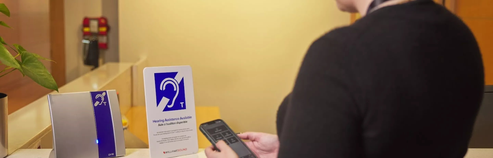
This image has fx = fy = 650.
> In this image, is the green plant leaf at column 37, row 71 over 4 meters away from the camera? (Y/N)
N.
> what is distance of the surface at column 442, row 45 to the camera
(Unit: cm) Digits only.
145.2
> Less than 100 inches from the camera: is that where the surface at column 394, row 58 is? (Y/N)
Y.
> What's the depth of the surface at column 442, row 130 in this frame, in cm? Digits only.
148.4
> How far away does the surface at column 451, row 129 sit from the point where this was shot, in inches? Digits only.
58.8
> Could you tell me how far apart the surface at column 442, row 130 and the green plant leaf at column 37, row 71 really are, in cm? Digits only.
122.7
